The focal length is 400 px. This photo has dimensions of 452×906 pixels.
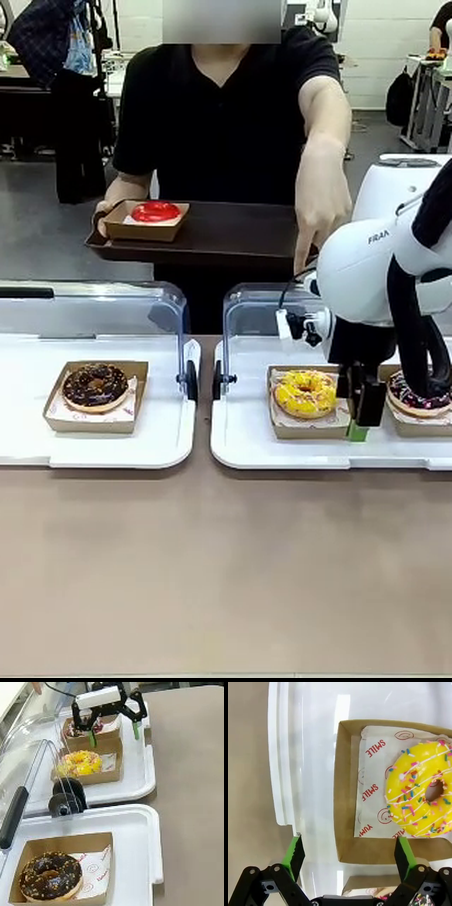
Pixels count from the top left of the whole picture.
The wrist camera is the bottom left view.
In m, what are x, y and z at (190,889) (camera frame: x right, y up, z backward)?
(0.109, -0.130, -0.530)

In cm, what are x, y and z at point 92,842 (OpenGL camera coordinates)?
(-3.0, -7.5, -61.5)

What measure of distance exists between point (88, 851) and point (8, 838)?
10.17 inches

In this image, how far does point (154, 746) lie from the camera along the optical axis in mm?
877

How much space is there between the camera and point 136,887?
54.1 centimetres

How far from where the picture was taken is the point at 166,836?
629mm

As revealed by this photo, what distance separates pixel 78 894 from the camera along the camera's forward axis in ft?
1.768

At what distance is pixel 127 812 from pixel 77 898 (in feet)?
0.639

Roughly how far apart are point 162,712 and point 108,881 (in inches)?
23.67

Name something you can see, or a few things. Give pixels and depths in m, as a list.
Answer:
- chocolate donut (51, 875): 0.557 m

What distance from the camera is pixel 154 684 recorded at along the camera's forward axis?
2.572m

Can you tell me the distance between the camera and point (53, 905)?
0.521 meters

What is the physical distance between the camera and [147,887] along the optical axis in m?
0.528

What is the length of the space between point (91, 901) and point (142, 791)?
247 millimetres

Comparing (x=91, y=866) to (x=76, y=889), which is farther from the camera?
(x=91, y=866)

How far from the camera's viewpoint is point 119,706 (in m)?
0.725
